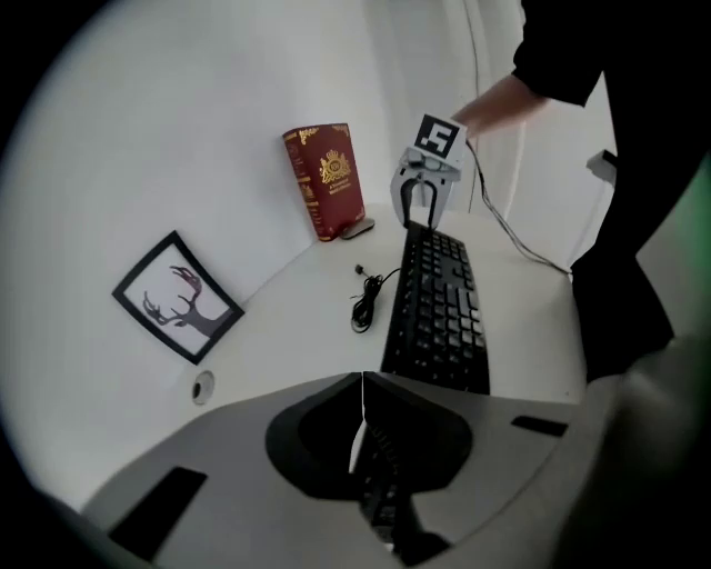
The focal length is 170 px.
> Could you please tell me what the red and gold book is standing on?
The red and gold book is standing on a white tabletop.
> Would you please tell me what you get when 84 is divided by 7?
84 divided by 7 is 12.
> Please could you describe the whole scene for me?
A wide-angle view shows a white surface against a white wall, with a black keyboard, a coiled black cable and an upright red book with gold decoration. A framed picture of a deer's head is on the left, and a person in dark clothing on the right holds a second gripper with a black-and-white square marker at the far end of the keyboard. Part of the camera's own gripper fills the bottom of the view.
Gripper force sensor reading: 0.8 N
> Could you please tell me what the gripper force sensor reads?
It reads 0.8 N.
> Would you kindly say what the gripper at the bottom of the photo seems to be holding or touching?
Its dark fingers are at the near end of a black keyboard and appear to be touching or gripping it.
> 9 cm — is the keyboard at (439, 311) closer than that to the camera? Return a boolean.
false
> I need the depth offset of the point at (322, 158) relative to the point at (216, 170), please. (Unit: centimeters)
11.4 cm
